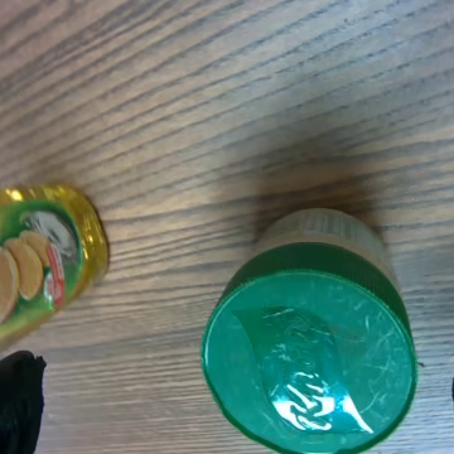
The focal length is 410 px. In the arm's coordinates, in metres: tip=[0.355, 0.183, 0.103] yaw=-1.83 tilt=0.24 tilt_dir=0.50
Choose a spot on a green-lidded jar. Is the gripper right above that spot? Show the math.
Green-lidded jar: at (308, 353)
Going straight down, the gripper lands at: (274, 319)
Error right in the picture: about 0.011 m
Error up in the picture: about -0.011 m
Picture right, in the arm's axes = (cos(yaw), sin(yaw)) = (cos(-1.83), sin(-1.83)) = (-0.256, -0.967)
Picture up, in the arm's axes = (-sin(yaw), cos(yaw)) = (0.967, -0.256)
Move = error right * picture right + error up * picture up = 0.011 * (-0.256, -0.967) + (-0.011) * (0.967, -0.256) = (-0.013, -0.008) m
Target = tip + move = (0.355, 0.183) + (-0.013, -0.008) = (0.342, 0.175) m
Distance to move = sqrt((-0.013)^2 + (-0.008)^2) = 0.015 m
Lined up (within 0.02 m)? 0.015 < 0.02, so yes
